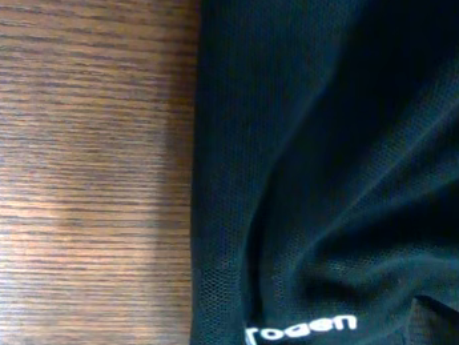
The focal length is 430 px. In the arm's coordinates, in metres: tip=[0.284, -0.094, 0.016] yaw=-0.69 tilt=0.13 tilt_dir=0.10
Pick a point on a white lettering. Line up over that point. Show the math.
White lettering: at (288, 332)
Where the gripper would land: (190, 280)
Offset right in the image ≈ 0.028 m
Offset up in the image ≈ -0.020 m
Image right, in the arm's axes = (cos(yaw), sin(yaw)) = (cos(-0.69), sin(-0.69)) = (0.771, -0.637)
Image up, in the arm's axes = (-sin(yaw), cos(yaw)) = (0.637, 0.771)
Move = offset right × image right + offset up × image up = 0.028 × (0.771, -0.637) + (-0.020) × (0.637, 0.771) = (0.009, -0.033) m
New position = tip + move = (0.284, -0.094) + (0.009, -0.033) = (0.293, -0.127) m
Length of the move = √(0.009² + (-0.033)²) = 0.034 m
Lined up before moving (within 0.02 m)? 0.034 ≥ 0.02, so no
